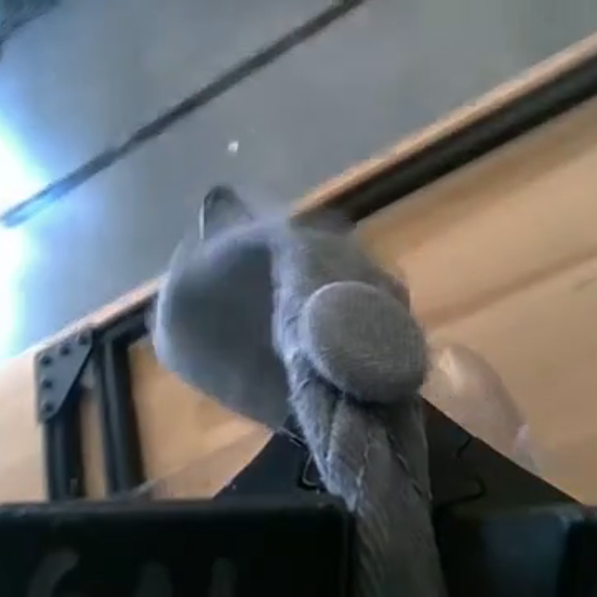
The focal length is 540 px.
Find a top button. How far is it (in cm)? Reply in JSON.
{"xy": [360, 337], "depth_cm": 7.3}
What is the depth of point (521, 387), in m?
0.31
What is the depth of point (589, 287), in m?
0.31
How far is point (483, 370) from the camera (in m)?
0.32
